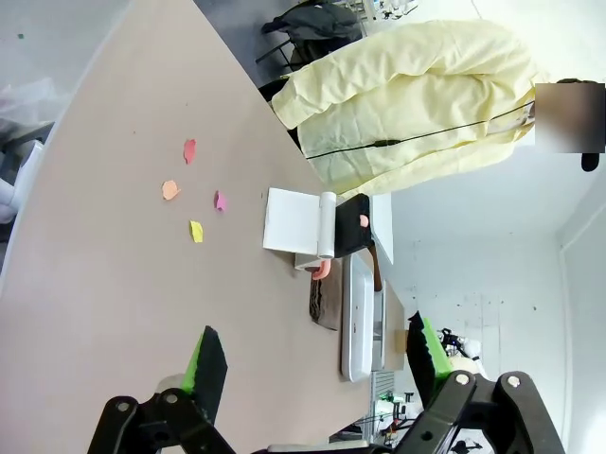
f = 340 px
Say the depth of the spot at (458, 157). Give it in centimeters.
Answer: 78.4 centimetres
How far from the spot at (365, 58) is the spot at (423, 161) (centimeters)?
Answer: 29.8 centimetres
Range to the spot at (378, 138) (centimeters)?
Answer: 78.8 centimetres
What's the distance to the spot at (423, 161) from the camera position (centimeters)?
Answer: 81.2 centimetres
The spot at (308, 243) and the spot at (280, 58): which of them is farther from the lens?
Answer: the spot at (280, 58)
